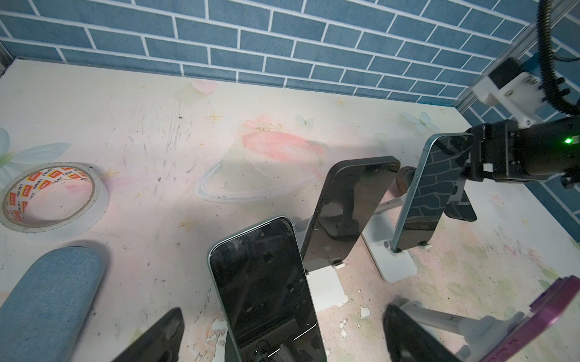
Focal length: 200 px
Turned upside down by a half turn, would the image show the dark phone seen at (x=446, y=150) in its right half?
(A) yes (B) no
(B)
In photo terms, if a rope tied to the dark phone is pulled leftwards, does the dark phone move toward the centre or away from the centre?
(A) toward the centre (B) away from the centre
(A)
